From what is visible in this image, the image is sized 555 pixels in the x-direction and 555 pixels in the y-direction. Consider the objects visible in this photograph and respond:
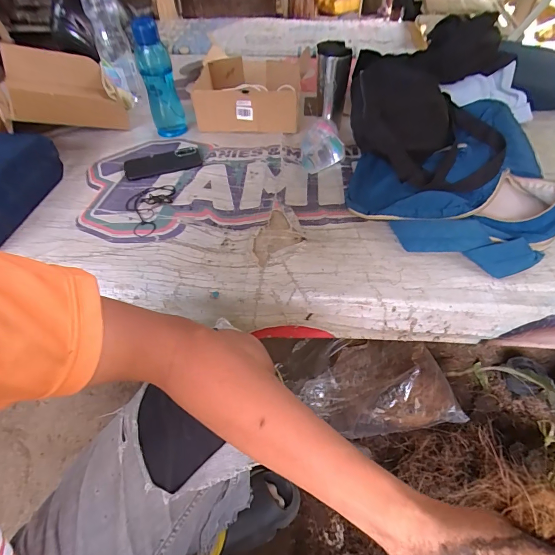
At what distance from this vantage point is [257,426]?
0.975ft

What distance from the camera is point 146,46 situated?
0.747 m

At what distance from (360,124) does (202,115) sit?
0.396 m

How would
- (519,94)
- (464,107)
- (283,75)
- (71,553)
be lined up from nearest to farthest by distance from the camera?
(71,553), (464,107), (519,94), (283,75)

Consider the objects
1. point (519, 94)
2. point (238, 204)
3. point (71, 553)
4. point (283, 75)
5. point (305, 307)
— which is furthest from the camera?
point (283, 75)

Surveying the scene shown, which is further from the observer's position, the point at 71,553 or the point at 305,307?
the point at 305,307

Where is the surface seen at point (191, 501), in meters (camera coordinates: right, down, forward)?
(-0.092, 0.240, 0.374)

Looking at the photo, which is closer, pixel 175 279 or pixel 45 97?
pixel 175 279

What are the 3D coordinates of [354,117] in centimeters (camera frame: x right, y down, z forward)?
(15.7, -32.6, 71.5)

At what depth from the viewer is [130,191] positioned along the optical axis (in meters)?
0.720

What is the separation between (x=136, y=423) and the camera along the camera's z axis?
14.56 inches

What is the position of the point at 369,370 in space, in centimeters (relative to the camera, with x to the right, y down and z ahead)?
(16.5, 16.7, 62.4)

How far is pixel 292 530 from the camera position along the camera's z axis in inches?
25.19

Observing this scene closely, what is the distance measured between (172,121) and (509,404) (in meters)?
1.067

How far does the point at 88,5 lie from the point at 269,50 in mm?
623

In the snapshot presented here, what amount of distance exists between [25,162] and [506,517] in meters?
0.854

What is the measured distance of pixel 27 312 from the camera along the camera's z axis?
21.3 centimetres

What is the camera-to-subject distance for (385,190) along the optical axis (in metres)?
0.680

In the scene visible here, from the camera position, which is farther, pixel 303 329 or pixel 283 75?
pixel 283 75

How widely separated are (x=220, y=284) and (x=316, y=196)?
0.292m

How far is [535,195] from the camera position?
25.12 inches

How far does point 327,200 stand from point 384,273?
215 millimetres

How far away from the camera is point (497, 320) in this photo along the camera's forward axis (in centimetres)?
54.7
